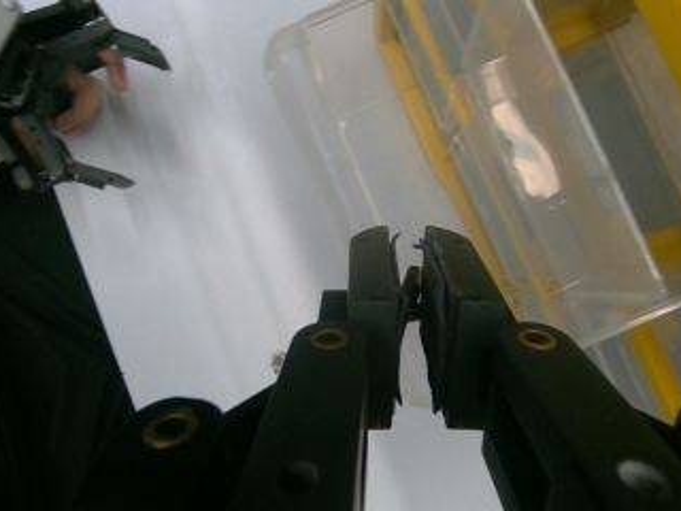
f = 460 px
[request] How much more distant than pixel [216, 284] is pixel [120, 418]?
Options: 7 cm | 12 cm | 4 cm
[reply] 7 cm
[request] What's the camera's distance to pixel [230, 222]?
Options: 9 cm | 20 cm | 4 cm | 43 cm
[reply] 43 cm
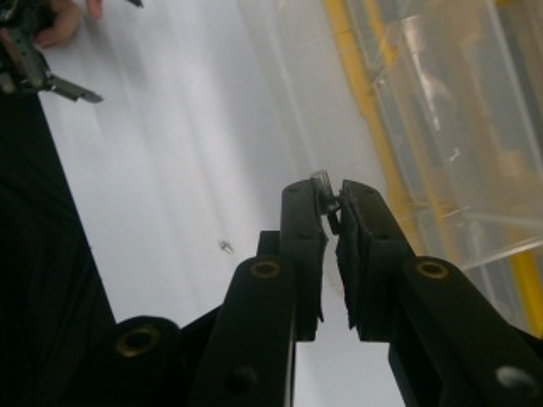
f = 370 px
[request] How much more distant than pixel [43, 50] is pixel [80, 233]?
Options: 8 cm | 28 cm | 53 cm | 15 cm
[reply] 8 cm
[request] What's the camera's distance to pixel [426, 311]?
Options: 6 cm | 3 cm
[reply] 6 cm
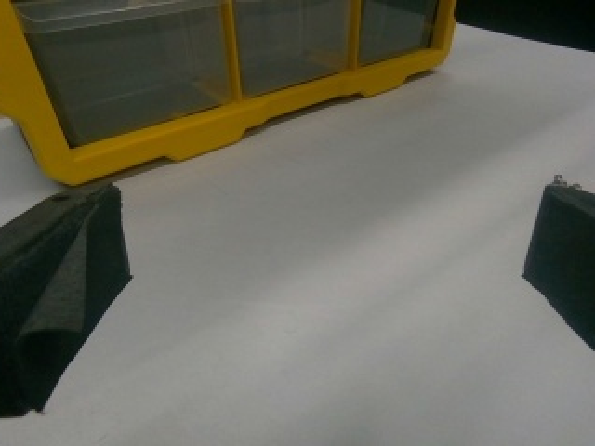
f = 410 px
[request] How much more distant than pixel [519, 385] is the organizer at [194, 140]?
Options: 8 cm | 14 cm
[reply] 14 cm
[request] What's the camera's distance to pixel [447, 359]?
Options: 6 cm | 10 cm | 16 cm
[reply] 16 cm
